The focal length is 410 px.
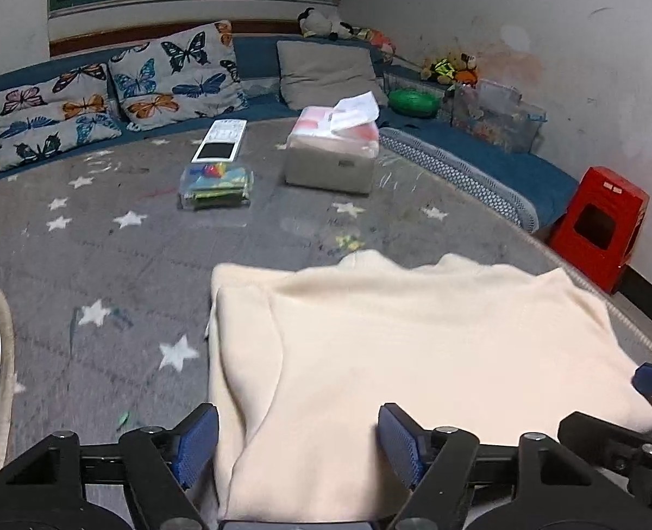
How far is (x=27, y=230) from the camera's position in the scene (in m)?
0.288

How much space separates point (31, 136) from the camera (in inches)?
47.52

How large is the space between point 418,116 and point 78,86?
63.81 inches

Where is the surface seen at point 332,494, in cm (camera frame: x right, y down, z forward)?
(0.3, 8.3, 13.1)

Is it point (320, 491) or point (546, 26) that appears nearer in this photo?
point (320, 491)

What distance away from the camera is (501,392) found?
177mm

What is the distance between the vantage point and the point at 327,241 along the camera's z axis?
0.312 m

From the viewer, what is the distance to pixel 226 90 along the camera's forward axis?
1749 millimetres

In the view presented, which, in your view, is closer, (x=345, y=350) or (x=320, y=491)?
(x=320, y=491)

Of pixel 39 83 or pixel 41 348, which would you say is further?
pixel 39 83

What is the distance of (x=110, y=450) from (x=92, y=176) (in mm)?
383

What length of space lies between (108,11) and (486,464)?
99.58 inches

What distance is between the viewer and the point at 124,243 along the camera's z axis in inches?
11.08

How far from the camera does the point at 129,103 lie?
1.510 metres

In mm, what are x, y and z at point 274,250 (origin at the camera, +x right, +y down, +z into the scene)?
(-37, -11, 294)

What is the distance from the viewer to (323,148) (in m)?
0.365

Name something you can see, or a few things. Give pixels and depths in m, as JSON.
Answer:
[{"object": "rough grey cloth table cover", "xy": [91, 259], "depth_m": 0.263}]

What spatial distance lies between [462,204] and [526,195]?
1116mm
